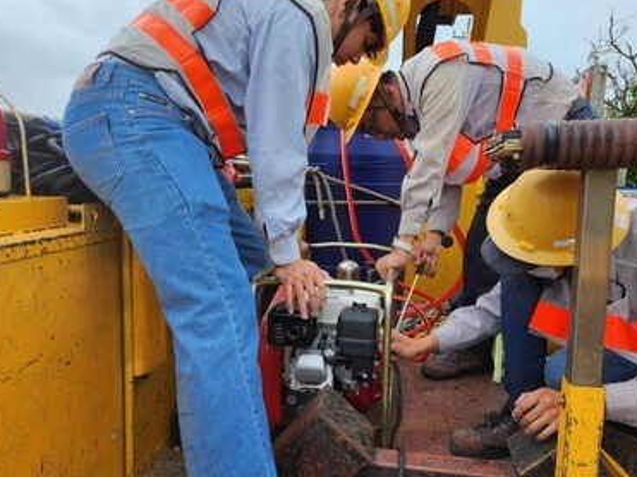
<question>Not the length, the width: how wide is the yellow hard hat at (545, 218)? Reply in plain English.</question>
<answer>I'd put it at 0.20 m.</answer>
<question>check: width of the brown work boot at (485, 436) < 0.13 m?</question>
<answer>Yes</answer>
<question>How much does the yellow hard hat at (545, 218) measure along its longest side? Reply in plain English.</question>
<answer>About 0.29 m, I think.</answer>
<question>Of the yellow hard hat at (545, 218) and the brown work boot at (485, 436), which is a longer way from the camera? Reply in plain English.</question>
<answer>The brown work boot is further away.</answer>
